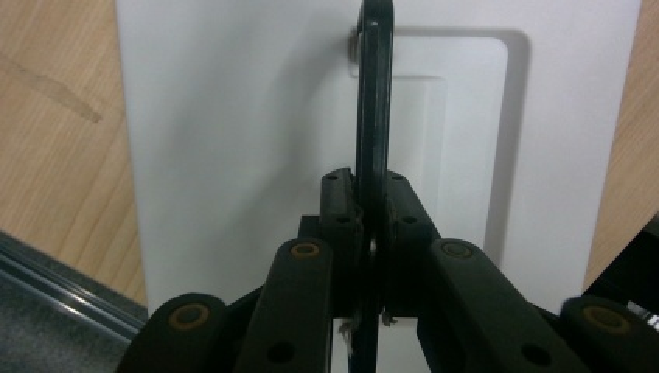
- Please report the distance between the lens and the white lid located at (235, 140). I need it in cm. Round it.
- 16 centimetres
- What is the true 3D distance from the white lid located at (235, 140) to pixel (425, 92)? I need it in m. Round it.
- 0.09 metres
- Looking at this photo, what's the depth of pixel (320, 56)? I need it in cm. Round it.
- 15 centimetres
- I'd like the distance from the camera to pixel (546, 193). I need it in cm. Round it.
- 16 centimetres
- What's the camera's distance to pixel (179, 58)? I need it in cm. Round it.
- 14 centimetres
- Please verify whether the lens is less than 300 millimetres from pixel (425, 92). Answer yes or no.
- yes
